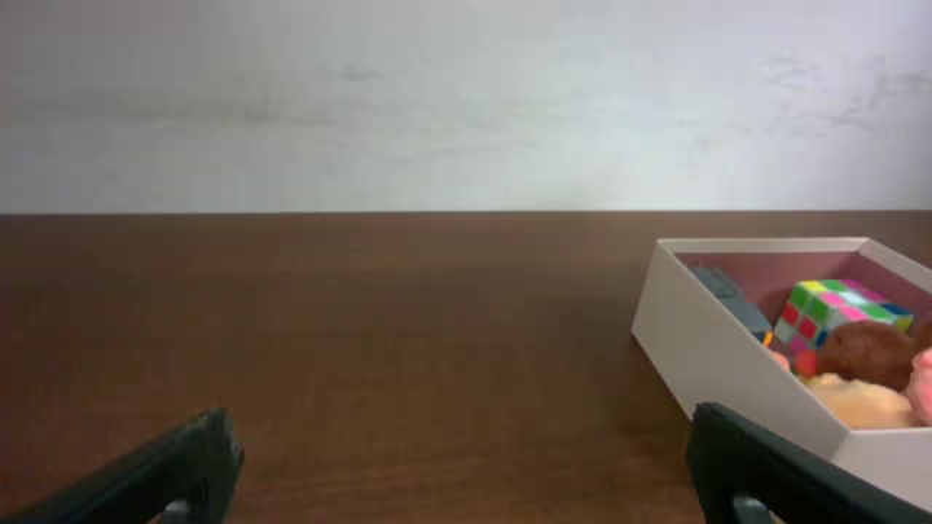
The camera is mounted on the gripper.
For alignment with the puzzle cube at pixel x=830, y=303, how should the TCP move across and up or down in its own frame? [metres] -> 0.286 m right / 0.119 m down
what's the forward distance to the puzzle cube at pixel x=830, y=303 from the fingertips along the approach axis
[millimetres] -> 248 mm
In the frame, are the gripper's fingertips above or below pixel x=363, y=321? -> below
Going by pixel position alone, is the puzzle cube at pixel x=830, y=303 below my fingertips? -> no
